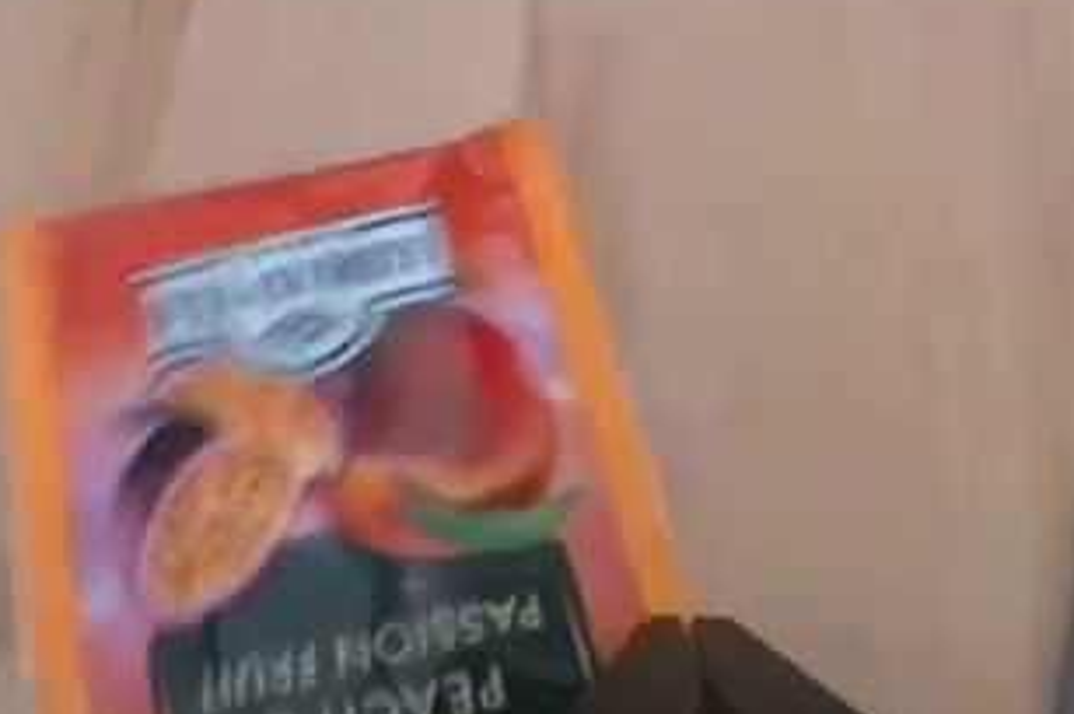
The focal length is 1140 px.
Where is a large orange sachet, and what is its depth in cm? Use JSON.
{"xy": [341, 551], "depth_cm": 11.3}
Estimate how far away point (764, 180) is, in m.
0.134
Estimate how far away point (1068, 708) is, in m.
0.106
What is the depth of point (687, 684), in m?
0.089
